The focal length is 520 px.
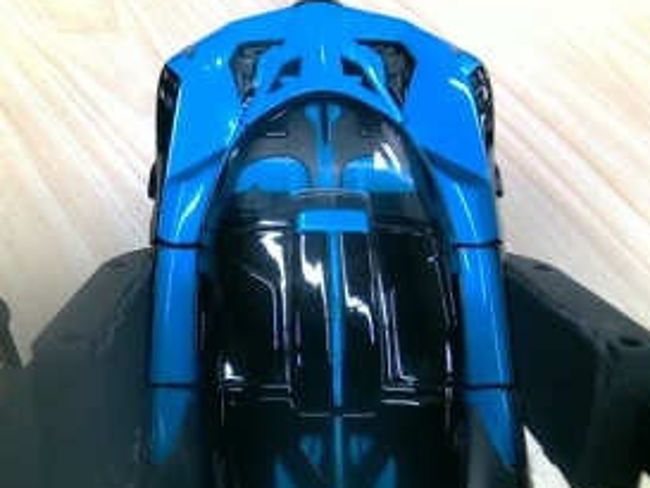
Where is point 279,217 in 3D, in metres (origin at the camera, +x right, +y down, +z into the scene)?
(-0.008, -0.004, 0.084)

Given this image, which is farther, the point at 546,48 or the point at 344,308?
the point at 546,48

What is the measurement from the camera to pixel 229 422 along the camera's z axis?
0.261ft

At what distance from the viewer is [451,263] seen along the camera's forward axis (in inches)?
3.32

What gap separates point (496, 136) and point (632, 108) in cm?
6.1

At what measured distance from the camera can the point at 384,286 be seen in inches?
3.23

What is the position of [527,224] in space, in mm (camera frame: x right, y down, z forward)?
(77, -7, 208)

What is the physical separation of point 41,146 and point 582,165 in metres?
0.224

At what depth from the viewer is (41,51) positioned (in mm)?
229

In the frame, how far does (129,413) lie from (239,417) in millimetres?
17

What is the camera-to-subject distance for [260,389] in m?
0.080

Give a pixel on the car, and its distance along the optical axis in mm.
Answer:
[332, 265], 82 mm

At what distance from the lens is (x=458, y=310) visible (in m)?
0.083

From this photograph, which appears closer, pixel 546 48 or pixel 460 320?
pixel 460 320

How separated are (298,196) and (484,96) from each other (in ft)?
0.123

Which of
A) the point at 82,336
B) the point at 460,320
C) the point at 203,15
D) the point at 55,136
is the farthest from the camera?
the point at 203,15

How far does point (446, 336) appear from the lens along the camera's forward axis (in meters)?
0.083

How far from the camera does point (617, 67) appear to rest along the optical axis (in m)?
0.240
